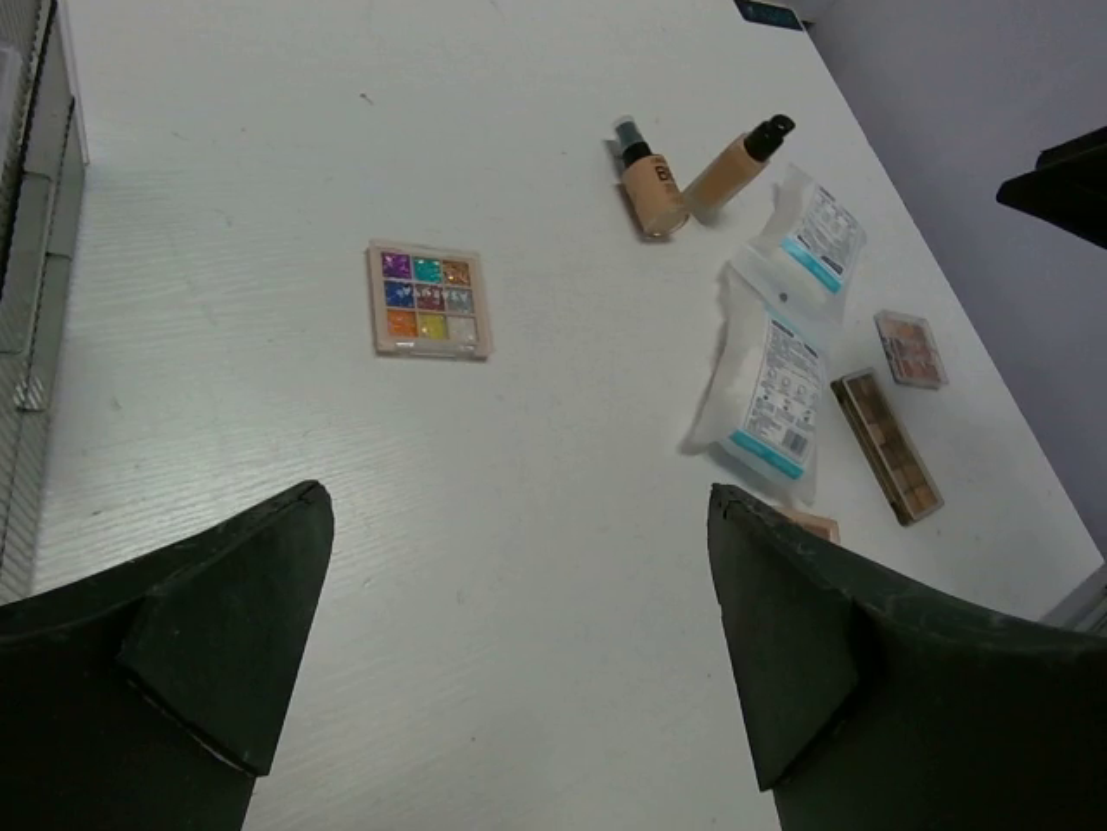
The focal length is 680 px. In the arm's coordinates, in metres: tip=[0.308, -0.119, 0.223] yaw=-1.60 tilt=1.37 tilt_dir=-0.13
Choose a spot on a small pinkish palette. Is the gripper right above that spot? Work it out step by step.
Small pinkish palette: at (428, 289)
Spot straight below the gripper: (322, 636)
Offset right in the image ~ 0.031 m
Offset up in the image ~ 0.204 m
Image right, in the arm's axes = (cos(yaw), sin(yaw)) = (cos(-1.60), sin(-1.60)) = (-0.029, -1.000)
Image up, in the arm's axes = (-sin(yaw), cos(yaw)) = (1.000, -0.029)
Move = offset right * image right + offset up * image up = 0.031 * (-0.029, -1.000) + 0.204 * (1.000, -0.029) = (0.203, -0.037) m
Goal = tip + move = (0.308, -0.119) + (0.203, -0.037) = (0.511, -0.156) m
Length of the move = sqrt(0.203**2 + (-0.037)**2) = 0.206 m
Lined up (within 0.02 m)? 0.206 >= 0.02, so no
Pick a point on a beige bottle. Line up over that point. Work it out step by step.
Beige bottle: at (654, 198)
Spot straight below the gripper: (322, 636)
Offset right in the image ~ 0.186 m
Offset up in the image ~ 0.324 m
Image right, in the arm's axes = (cos(yaw), sin(yaw)) = (cos(-1.60), sin(-1.60)) = (-0.029, -1.000)
Image up, in the arm's axes = (-sin(yaw), cos(yaw)) = (1.000, -0.029)
Move = offset right * image right + offset up * image up = 0.186 * (-0.029, -1.000) + 0.324 * (1.000, -0.029) = (0.319, -0.195) m
Goal = tip + move = (0.308, -0.119) + (0.319, -0.195) = (0.627, -0.314) m
Length of the move = sqrt(0.319**2 + (-0.195)**2) = 0.374 m
Lined up before the move (within 0.02 m)? 0.374 >= 0.02, so no
